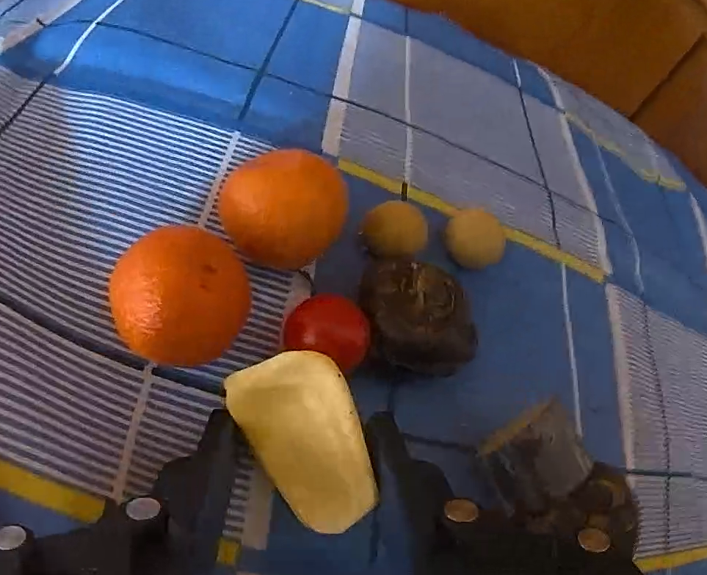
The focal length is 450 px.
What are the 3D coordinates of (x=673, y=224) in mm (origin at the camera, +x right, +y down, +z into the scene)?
(284, -57, 321)

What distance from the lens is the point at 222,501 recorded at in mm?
85

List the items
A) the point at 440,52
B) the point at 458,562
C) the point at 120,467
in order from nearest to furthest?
the point at 458,562 < the point at 120,467 < the point at 440,52

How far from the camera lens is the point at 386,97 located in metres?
0.232

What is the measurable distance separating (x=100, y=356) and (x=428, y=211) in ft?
0.481

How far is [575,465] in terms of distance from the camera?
126 mm

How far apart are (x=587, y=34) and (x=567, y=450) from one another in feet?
1.273

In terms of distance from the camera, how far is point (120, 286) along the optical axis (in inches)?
4.07

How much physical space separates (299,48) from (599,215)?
0.212m

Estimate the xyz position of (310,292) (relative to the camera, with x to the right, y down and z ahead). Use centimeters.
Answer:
(-1.5, 0.2, 15.7)

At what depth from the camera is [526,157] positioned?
0.848ft

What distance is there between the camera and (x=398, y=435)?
10.5 cm

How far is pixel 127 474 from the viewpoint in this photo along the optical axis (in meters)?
0.101

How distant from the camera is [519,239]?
0.217 m

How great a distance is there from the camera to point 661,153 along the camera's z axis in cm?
37.6

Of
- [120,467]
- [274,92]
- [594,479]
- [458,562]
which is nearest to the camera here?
[458,562]

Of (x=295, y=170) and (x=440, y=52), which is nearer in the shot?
(x=295, y=170)

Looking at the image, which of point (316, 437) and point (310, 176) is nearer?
point (316, 437)

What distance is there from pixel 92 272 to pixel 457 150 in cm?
18.9

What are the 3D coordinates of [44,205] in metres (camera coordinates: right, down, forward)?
(-0.107, -0.030, 0.129)

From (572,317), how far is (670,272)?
0.151m

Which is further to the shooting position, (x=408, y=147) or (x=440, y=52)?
(x=440, y=52)

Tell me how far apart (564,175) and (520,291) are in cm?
11.8
